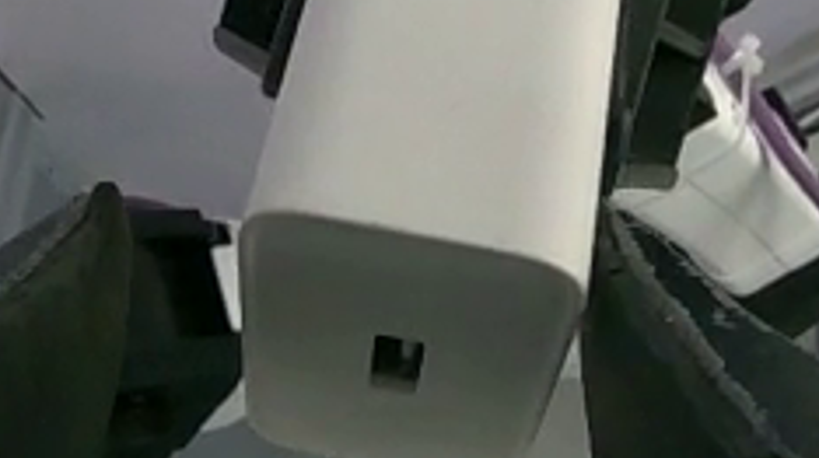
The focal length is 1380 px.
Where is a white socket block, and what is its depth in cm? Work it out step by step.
Location: (428, 187)
Endpoints: (276, 102), (599, 166)
Size in pixels = √((599 - 276)² + (166 - 102)²) = 329 px
Actual size ≈ 3.0 cm
Distance from the camera = focal length × actual size / size in pixels = 1380 × 3.0 / 329 = 12.6 cm
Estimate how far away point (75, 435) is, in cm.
12.8
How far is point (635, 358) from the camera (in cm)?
11.3
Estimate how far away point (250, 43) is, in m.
0.227
